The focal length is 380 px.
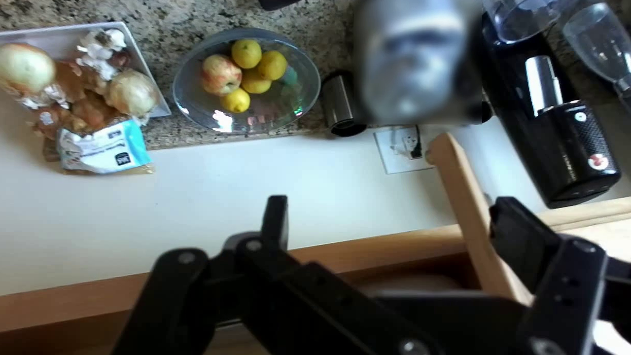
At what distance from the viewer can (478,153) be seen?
3.246 feet

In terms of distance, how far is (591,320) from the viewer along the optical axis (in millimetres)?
79

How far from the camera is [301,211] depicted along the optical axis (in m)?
0.89

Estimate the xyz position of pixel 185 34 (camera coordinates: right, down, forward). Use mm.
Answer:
(-250, -274, 730)

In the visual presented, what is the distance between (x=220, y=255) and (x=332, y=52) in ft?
2.60

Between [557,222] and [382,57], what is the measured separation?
400mm

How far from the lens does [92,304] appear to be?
456mm

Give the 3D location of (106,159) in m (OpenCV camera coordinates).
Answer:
(-0.440, -0.038, 0.804)

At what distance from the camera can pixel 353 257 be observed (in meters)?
0.50

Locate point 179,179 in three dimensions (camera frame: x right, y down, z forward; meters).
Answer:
(-0.316, 0.006, 0.886)

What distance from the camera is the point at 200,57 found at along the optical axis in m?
0.72

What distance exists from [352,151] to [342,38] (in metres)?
0.28

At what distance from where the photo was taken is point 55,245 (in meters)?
0.81

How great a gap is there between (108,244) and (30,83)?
1.143 ft

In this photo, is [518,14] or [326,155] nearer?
[518,14]

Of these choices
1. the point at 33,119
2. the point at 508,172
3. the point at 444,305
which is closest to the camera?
the point at 444,305

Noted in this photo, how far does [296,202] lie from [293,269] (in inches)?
31.34

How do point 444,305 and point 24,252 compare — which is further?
point 24,252

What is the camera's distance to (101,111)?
792mm

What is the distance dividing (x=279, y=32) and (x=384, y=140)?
14.89 inches

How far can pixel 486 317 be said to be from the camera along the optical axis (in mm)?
88

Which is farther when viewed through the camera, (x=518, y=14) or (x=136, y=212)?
(x=136, y=212)

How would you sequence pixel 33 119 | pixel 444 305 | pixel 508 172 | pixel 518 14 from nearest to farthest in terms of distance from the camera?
pixel 444 305
pixel 518 14
pixel 33 119
pixel 508 172
